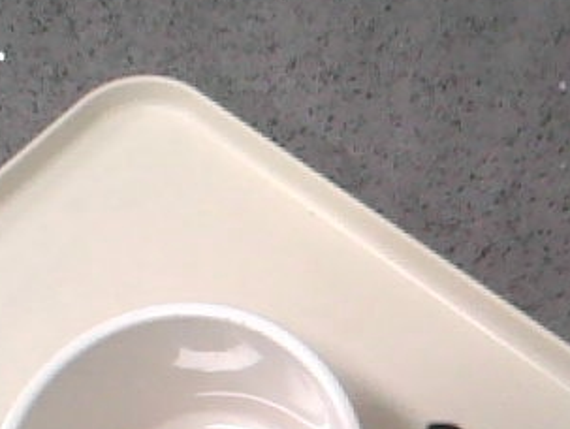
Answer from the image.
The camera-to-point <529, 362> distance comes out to 13 inches.
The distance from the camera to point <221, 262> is 14 inches.
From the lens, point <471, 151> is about 15 inches away.
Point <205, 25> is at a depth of 16 inches.
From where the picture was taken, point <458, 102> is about 15 inches away.
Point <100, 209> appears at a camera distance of 15 inches.
